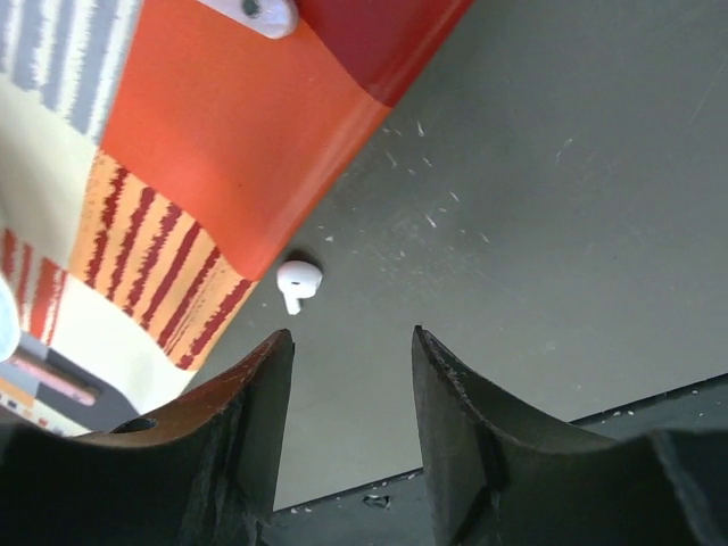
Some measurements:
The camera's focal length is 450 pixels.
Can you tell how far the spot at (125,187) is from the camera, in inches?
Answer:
7 in
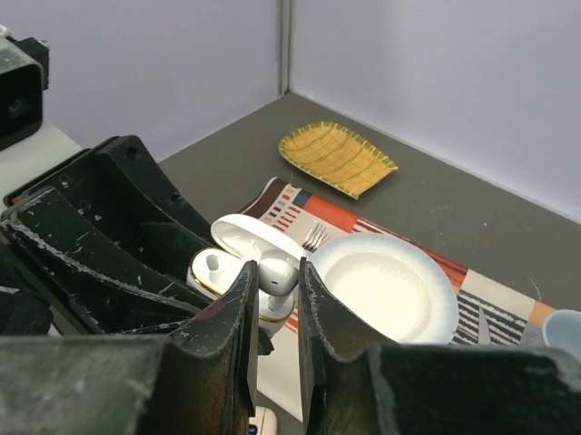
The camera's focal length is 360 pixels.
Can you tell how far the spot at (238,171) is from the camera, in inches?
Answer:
27 in
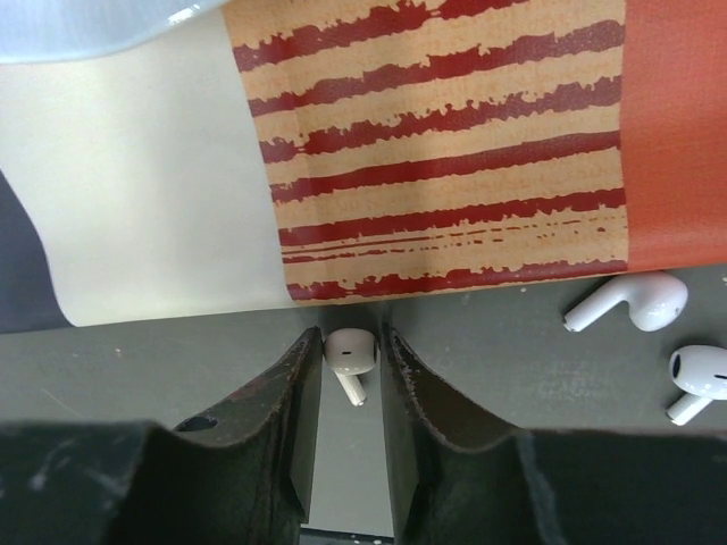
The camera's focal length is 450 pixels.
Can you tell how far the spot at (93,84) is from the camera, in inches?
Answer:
5 in
